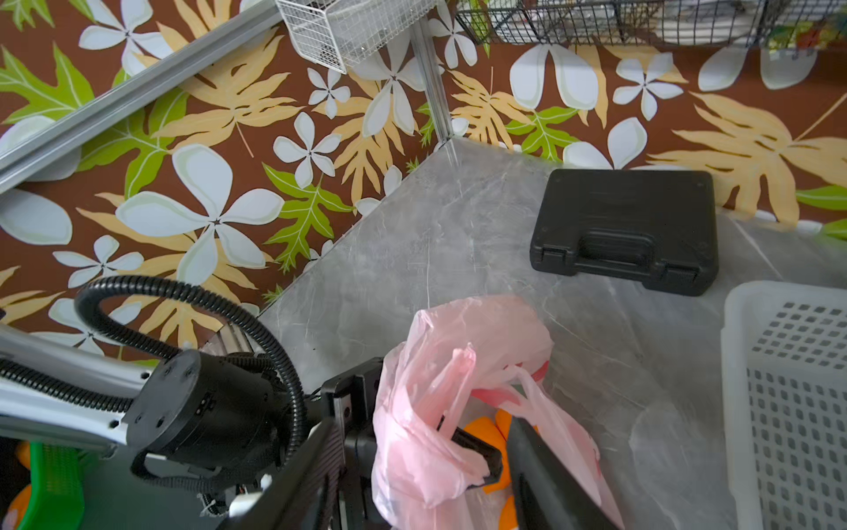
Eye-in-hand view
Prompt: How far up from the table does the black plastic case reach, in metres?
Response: 0.069

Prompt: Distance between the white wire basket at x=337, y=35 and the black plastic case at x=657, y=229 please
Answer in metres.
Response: 0.541

